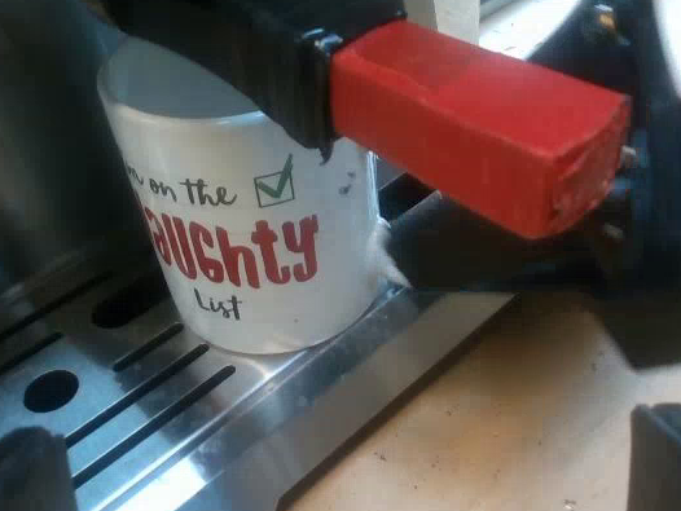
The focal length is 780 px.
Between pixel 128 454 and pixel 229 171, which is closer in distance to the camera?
pixel 229 171

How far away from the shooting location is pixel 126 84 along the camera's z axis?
228 millimetres

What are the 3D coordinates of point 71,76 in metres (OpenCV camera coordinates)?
(-0.097, -0.065, 0.287)

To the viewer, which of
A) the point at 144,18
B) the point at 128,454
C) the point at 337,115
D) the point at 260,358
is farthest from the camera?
the point at 260,358

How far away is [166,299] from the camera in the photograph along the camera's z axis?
0.975 feet

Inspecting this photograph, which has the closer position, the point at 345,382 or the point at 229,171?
the point at 229,171

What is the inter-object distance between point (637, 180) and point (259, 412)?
143 millimetres

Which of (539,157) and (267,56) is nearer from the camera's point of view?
(539,157)

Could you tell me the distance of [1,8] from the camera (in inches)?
10.20

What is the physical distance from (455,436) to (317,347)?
71mm

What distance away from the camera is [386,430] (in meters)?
0.307

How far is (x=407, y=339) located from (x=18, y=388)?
137 mm

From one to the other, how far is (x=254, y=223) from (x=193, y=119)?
3.6cm

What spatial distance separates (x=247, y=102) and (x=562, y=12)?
0.407 meters

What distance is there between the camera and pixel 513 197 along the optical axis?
0.116 meters

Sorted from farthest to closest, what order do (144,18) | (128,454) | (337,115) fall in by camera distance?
(128,454), (144,18), (337,115)

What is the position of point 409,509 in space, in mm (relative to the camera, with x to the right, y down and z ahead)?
(25, 92, 281)

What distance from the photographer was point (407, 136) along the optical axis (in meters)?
0.128

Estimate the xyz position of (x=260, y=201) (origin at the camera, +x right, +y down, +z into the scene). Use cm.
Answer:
(-2.3, -1.6, 23.0)

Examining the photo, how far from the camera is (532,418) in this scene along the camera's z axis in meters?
0.306

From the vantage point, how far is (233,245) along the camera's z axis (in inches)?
9.45

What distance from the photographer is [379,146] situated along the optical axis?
0.135 meters

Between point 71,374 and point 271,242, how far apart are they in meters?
0.091
